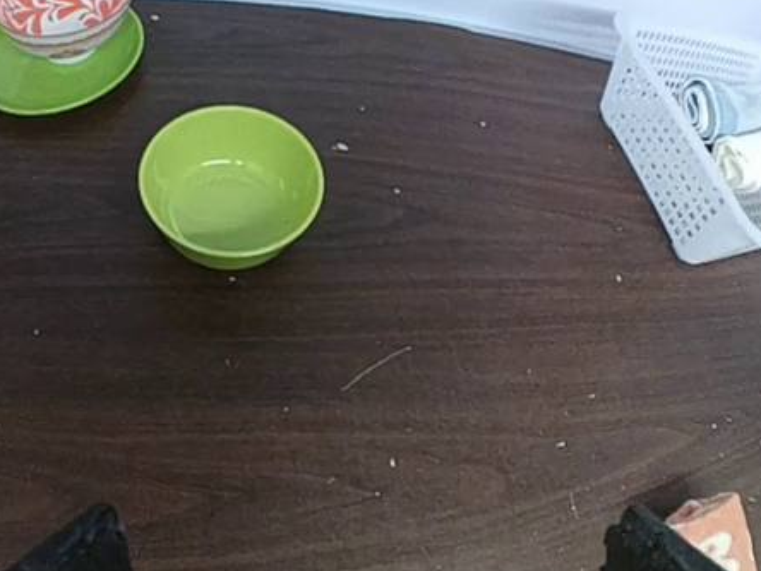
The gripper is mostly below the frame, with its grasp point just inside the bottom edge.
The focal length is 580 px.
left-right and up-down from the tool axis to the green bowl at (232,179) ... 93 mm left; 29 mm down
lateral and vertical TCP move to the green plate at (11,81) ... 284 mm left; 48 mm up
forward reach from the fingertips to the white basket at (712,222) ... 331 mm
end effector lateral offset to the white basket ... 286 mm right
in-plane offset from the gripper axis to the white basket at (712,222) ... 286 mm right; 65 mm down
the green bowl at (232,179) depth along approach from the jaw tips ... 307 mm
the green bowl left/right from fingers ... 93 mm left
